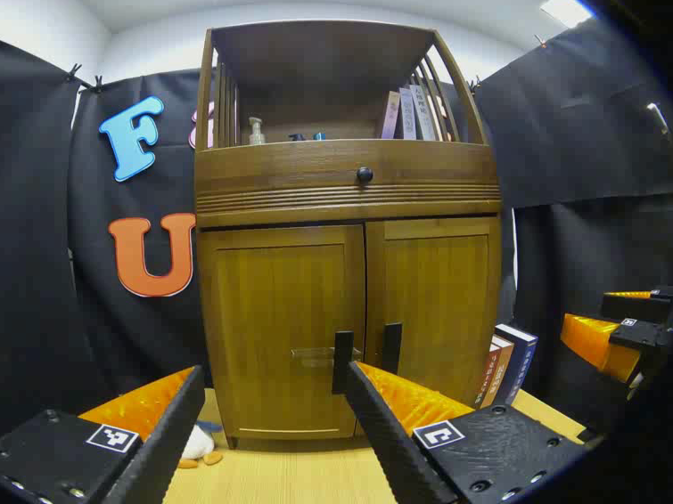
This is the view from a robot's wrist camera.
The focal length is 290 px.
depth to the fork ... not visible
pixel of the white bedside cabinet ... not in frame
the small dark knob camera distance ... 42.1 cm
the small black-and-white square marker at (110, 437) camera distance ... 4.9 cm
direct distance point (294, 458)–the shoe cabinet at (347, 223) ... 58.1 cm
